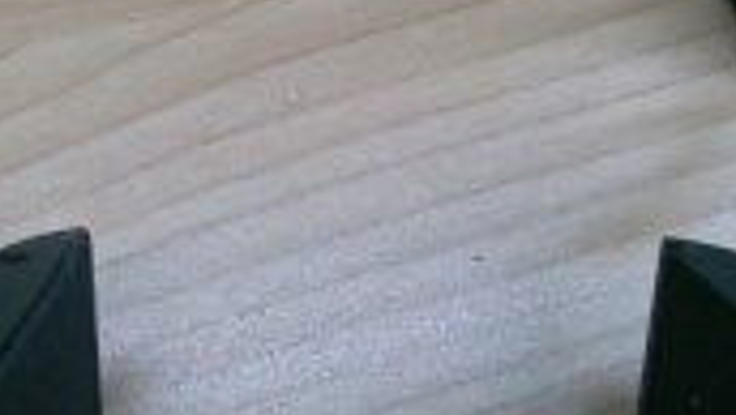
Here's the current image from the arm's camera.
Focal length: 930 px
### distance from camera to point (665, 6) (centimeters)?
15 centimeters

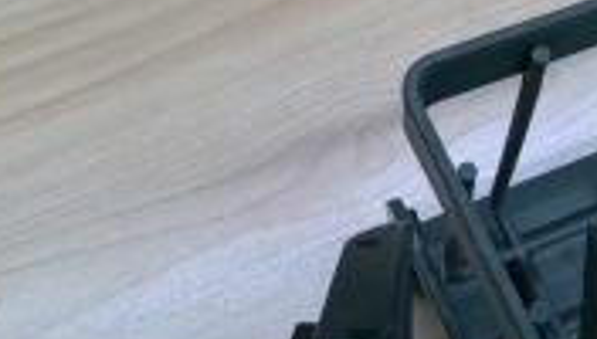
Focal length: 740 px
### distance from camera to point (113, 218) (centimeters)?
21 centimeters

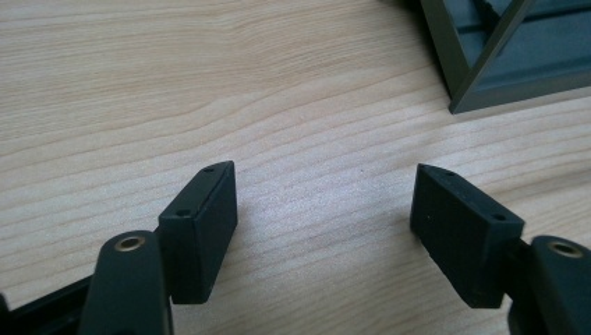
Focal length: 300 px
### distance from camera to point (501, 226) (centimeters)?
6 centimeters

